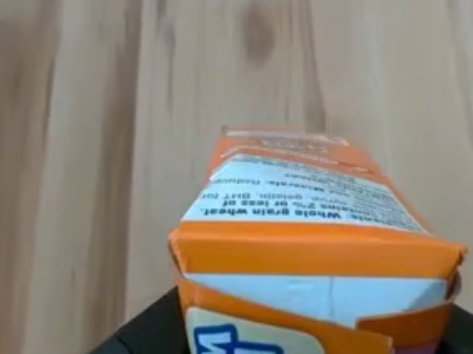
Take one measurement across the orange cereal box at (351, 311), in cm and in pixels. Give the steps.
True size ≈ 3.4 cm
Endpoints: (184, 311), (448, 311)
Apparent size = 448 − 184 = 264 px
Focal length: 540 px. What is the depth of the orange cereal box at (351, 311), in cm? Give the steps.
Distance from the camera = focal length × true size / apparent size = 540 × 3.4 / 264 = 7.0 cm
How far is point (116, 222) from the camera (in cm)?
26.2
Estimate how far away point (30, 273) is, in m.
0.251
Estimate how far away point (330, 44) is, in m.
0.304
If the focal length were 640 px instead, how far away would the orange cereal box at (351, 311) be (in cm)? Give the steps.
Distance from the camera = focal length × true size / apparent size = 640 × 3.4 / 264 = 8.2 cm
